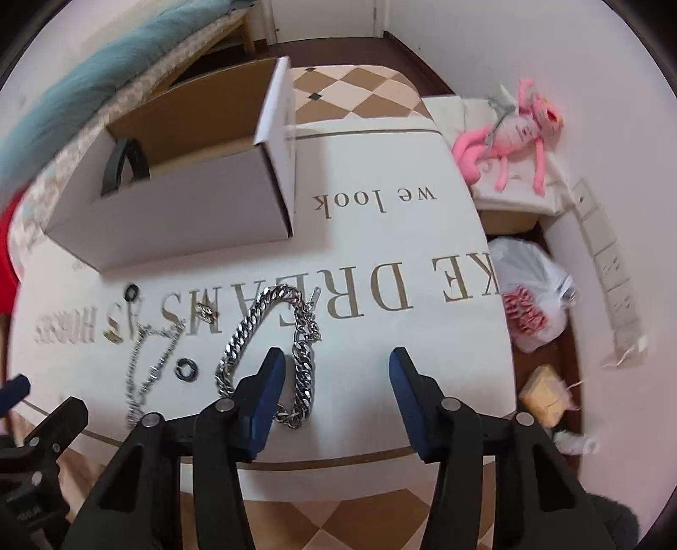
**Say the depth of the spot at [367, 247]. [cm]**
15 centimetres

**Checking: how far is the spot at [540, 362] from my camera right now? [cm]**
52 centimetres

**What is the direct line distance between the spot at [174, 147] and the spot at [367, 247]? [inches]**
8 inches

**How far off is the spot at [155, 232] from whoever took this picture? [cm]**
12 centimetres

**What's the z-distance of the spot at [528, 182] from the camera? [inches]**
19 inches

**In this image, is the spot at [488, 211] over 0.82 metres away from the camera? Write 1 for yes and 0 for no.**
0

